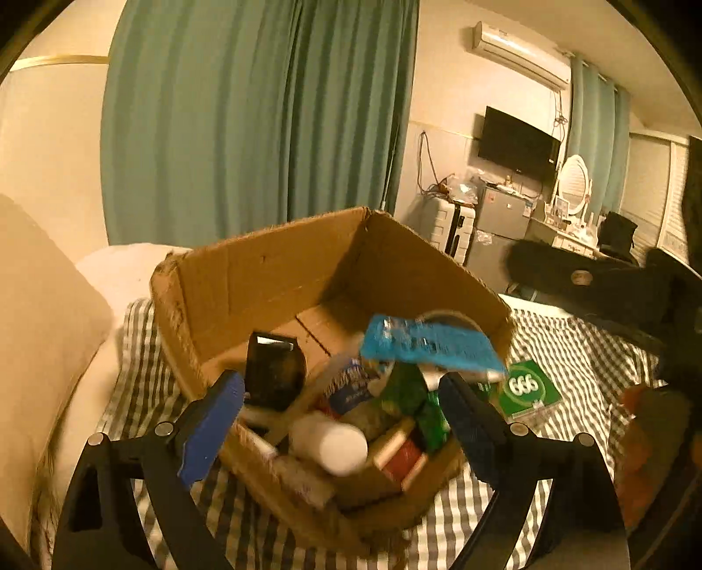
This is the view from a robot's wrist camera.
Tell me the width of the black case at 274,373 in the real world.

Roughly 5.4 cm

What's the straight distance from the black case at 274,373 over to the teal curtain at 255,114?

Roughly 171.0 cm

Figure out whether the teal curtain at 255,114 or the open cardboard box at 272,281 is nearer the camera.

The open cardboard box

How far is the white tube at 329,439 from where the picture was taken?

Roughly 14.6 cm

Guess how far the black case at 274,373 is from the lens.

Roughly 22.7 cm

